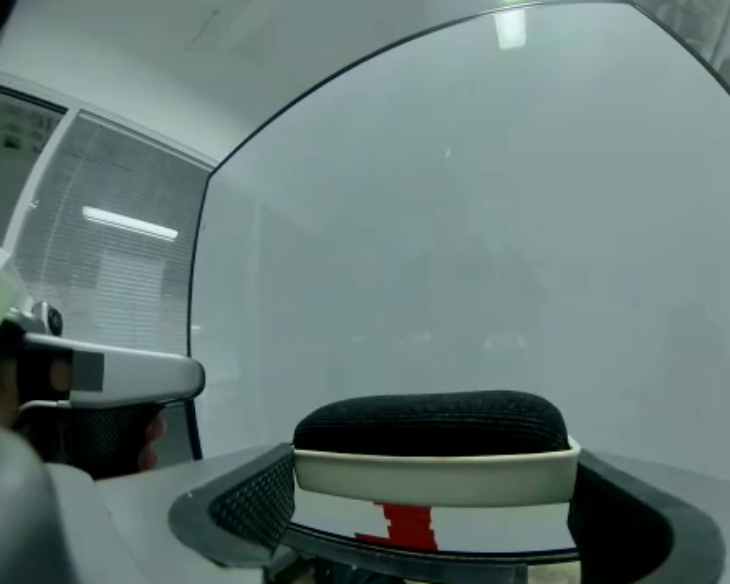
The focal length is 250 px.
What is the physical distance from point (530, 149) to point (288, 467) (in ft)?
1.115

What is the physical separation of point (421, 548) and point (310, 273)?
37.7 cm

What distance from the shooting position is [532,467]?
0.046 m

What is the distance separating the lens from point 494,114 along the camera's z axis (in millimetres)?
263

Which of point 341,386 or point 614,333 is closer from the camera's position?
point 614,333

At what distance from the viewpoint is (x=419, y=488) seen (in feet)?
0.189

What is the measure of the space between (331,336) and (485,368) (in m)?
0.190

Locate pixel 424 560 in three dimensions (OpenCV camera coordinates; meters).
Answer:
(0.047, 0.295, 0.177)

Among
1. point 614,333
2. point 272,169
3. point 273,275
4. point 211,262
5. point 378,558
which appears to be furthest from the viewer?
point 211,262

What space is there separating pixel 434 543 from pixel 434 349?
8.74 inches

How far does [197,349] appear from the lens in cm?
53.8

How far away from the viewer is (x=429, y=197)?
28.3cm

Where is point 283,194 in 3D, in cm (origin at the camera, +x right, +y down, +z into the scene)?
(-14.6, -17.3, 44.9)

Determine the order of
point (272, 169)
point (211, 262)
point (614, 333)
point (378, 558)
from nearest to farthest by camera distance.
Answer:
point (614, 333)
point (378, 558)
point (272, 169)
point (211, 262)

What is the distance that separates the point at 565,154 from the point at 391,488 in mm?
328

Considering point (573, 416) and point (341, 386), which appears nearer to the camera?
point (573, 416)

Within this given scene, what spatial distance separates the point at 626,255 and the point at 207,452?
784mm

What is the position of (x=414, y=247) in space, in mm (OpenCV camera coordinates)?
(54, -51, 279)

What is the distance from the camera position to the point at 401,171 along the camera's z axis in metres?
0.316

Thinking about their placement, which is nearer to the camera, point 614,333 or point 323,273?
point 614,333

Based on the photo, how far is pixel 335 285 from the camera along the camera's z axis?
331 mm

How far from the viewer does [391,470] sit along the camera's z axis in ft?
0.202

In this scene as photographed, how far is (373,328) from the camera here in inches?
11.22
